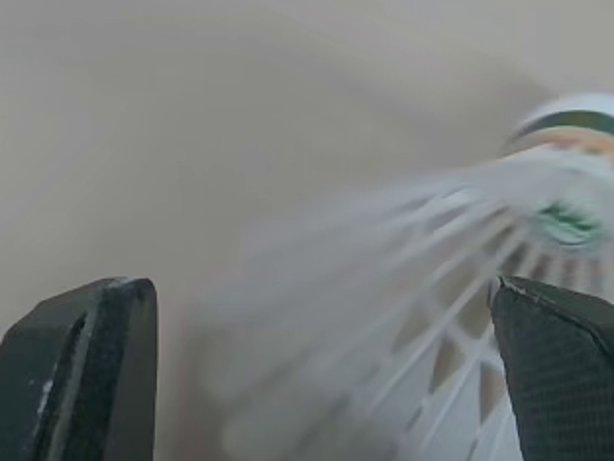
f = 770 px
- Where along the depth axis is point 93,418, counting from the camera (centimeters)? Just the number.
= 6.6
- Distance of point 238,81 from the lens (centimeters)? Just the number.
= 13.9
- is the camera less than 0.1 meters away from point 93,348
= yes
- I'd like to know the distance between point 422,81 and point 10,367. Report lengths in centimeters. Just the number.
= 10.0
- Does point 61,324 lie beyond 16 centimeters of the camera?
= no
